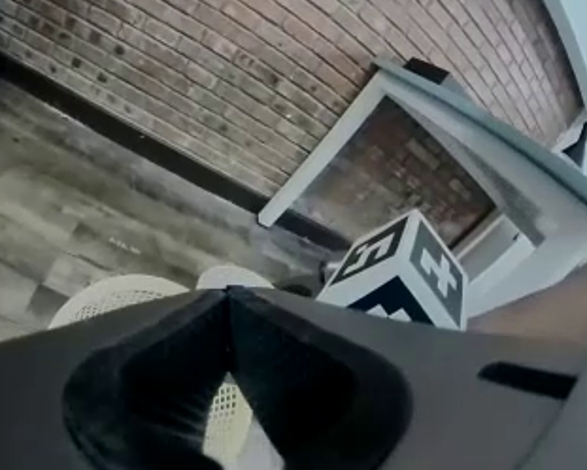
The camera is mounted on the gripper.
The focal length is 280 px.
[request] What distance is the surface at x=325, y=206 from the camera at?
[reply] approx. 1245 millimetres
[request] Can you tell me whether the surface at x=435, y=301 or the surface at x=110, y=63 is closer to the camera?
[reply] the surface at x=435, y=301
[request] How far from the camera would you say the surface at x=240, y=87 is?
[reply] approx. 814 millimetres
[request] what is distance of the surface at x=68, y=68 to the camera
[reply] approx. 627 millimetres
